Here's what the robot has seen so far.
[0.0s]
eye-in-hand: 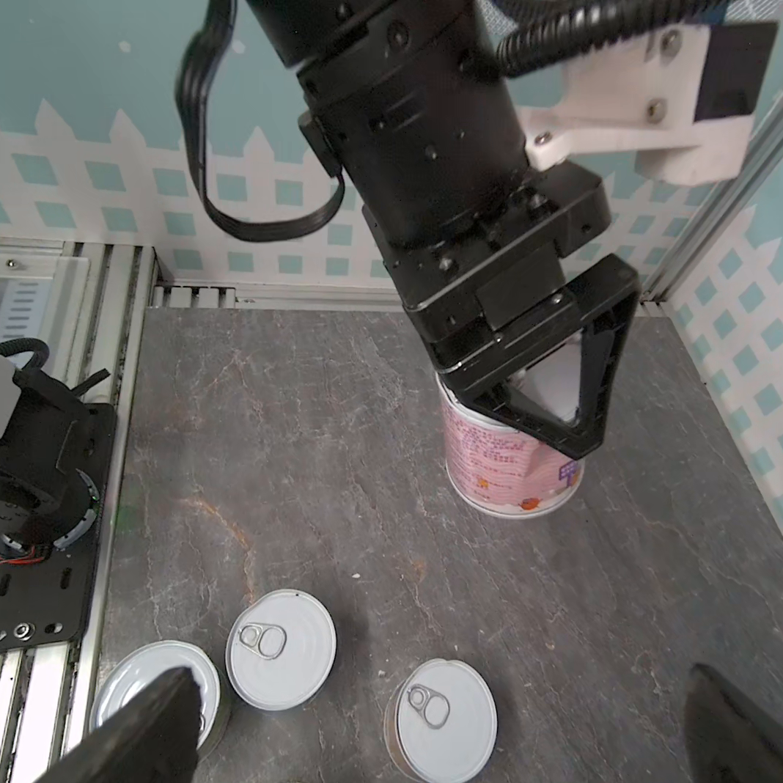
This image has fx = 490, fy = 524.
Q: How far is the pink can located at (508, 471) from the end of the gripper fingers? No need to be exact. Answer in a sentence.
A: Measured at the fingertips, my distance to the pink can located at (508, 471) is 13 cm.
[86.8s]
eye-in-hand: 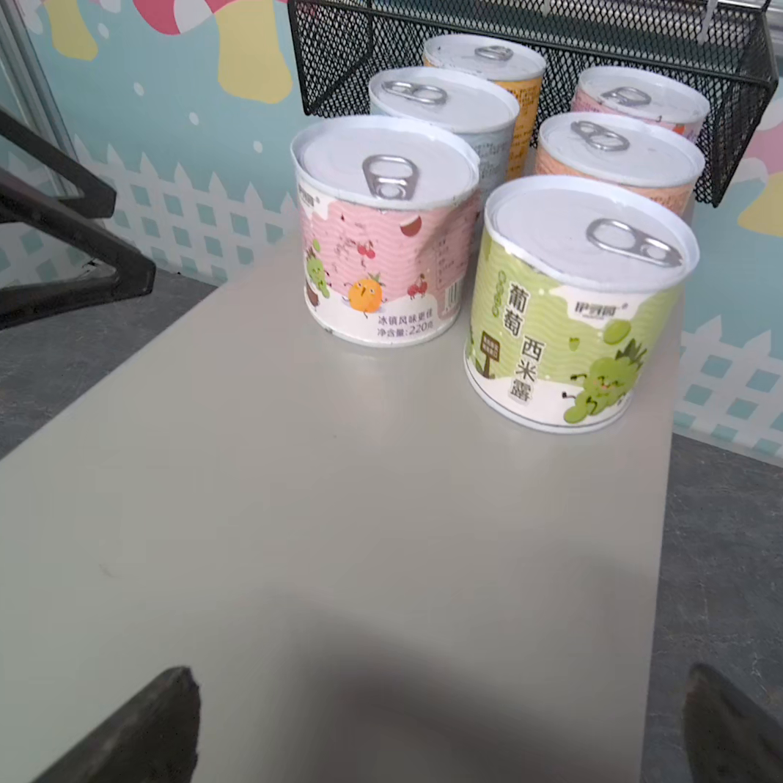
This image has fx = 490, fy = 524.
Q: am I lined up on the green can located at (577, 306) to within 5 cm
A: No.
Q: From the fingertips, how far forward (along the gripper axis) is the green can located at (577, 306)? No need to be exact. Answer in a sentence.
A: The fingertips would draw even with the green can located at (577, 306) after a forward move of 9 cm.
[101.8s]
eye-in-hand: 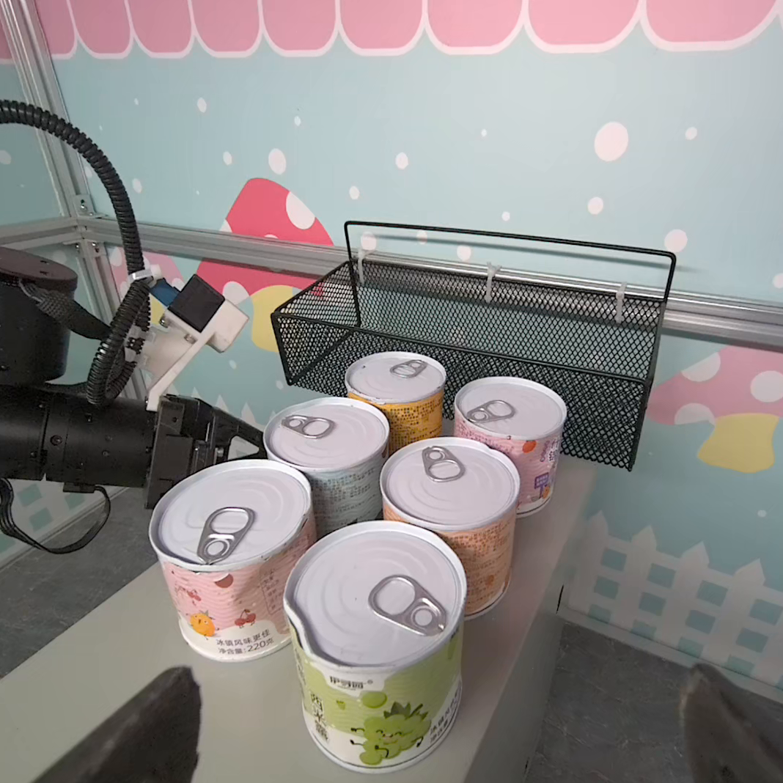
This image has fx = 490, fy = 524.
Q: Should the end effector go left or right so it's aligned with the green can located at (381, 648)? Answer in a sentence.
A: From the hand's current position, the green can located at (381, 648) is to the left.
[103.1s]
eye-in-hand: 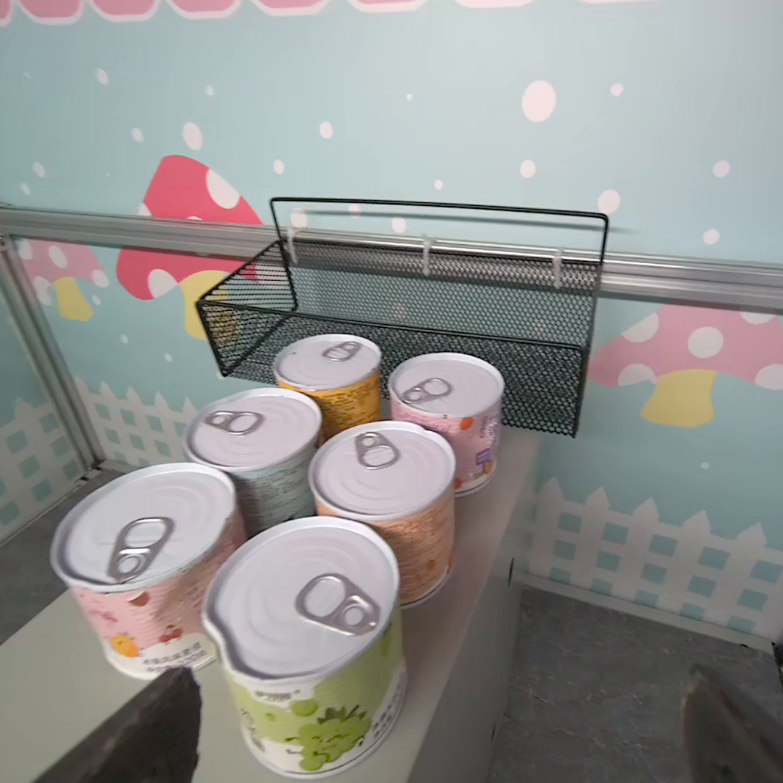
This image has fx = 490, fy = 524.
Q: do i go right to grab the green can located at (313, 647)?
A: No.
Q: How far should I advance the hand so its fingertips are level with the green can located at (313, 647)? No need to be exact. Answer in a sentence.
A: Depth-wise, along the approach, the green can located at (313, 647) lies in front of the fingers by 6 cm.
